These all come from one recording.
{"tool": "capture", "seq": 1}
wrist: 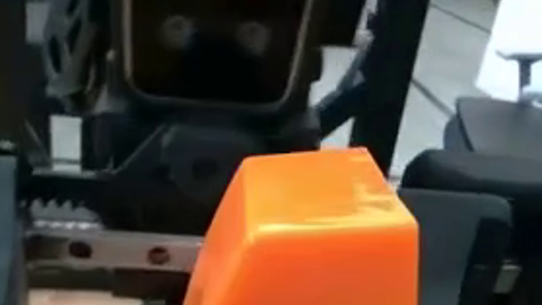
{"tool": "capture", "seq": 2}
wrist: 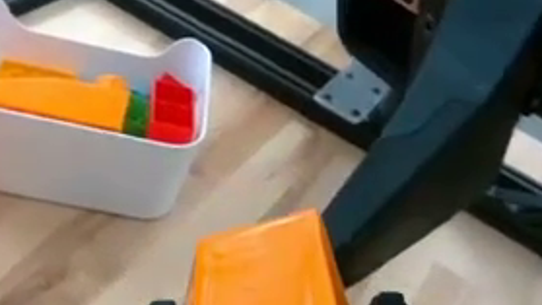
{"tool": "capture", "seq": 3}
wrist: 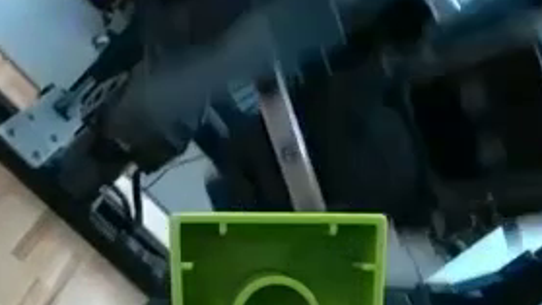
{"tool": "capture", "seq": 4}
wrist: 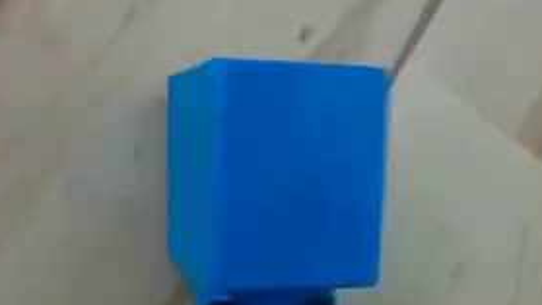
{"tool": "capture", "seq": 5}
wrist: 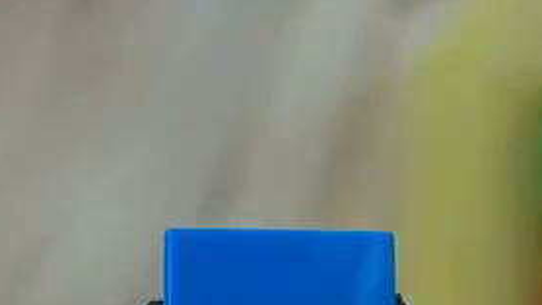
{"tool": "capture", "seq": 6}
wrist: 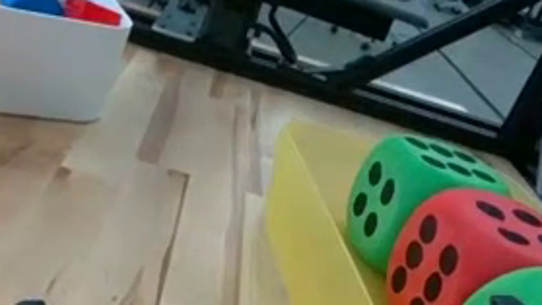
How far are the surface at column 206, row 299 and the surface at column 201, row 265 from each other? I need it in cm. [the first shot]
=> 2
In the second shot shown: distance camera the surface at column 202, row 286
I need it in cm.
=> 9
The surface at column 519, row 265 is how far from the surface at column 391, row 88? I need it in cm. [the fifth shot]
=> 9
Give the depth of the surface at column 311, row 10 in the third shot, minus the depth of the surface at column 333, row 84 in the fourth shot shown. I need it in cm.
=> 8
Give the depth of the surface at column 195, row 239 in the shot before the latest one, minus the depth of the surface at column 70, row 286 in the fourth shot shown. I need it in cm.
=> -4
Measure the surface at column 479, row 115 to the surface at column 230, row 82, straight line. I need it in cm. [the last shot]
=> 34
